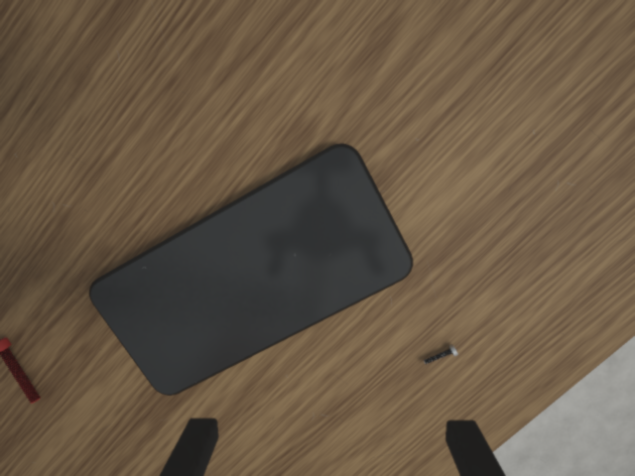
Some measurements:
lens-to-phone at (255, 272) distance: 6.7 inches
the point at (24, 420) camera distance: 7.8 inches
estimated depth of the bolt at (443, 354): 7.2 inches
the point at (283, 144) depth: 6.5 inches
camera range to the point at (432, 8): 6.0 inches
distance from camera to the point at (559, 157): 6.5 inches
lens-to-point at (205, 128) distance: 6.4 inches
